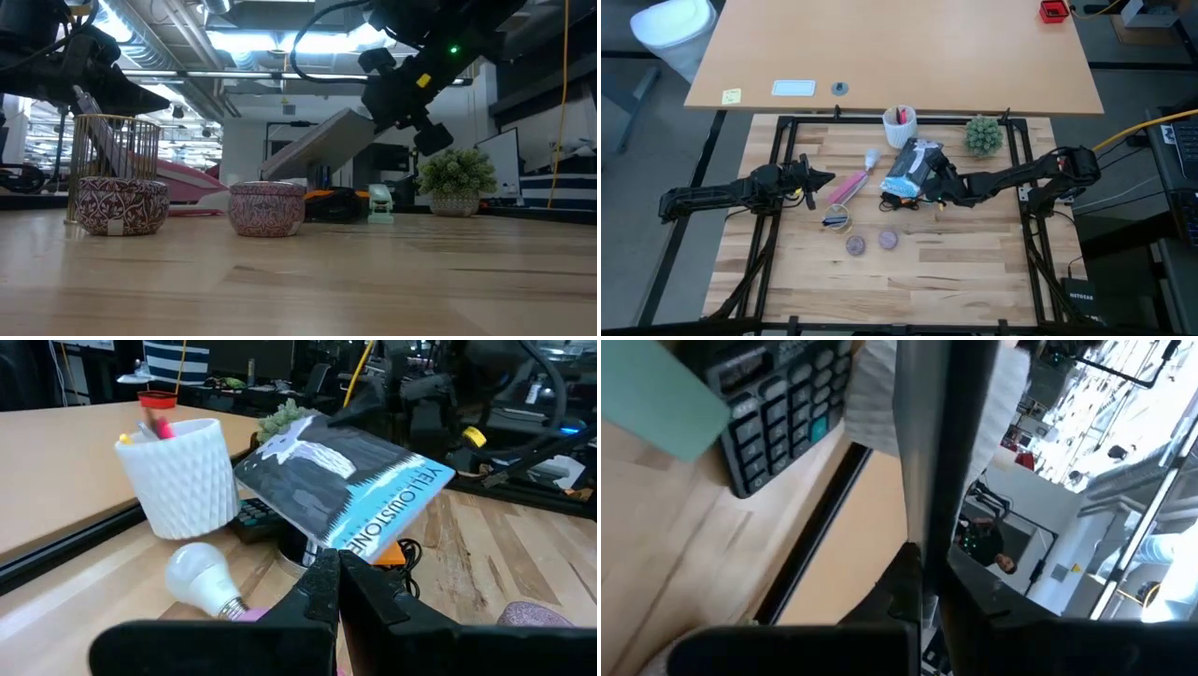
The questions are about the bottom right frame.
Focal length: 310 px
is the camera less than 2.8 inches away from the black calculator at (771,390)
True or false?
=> False
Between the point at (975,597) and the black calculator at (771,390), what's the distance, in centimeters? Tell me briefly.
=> The point at (975,597) and the black calculator at (771,390) are 16.0 centimeters apart.
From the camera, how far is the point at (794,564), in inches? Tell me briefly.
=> The estimated depth of the point at (794,564) from the camera is 13.5 inches.
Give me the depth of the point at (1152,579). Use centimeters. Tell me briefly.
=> Along the camera's viewing axis, the point at (1152,579) is 291.3 centimeters out.
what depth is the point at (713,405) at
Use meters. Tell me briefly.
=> In camera coordinates, the point at (713,405) has a depth of 0.116 meters.
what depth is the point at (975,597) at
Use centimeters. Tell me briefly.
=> Measured from the camera, the point at (975,597) is 6.6 centimeters away.
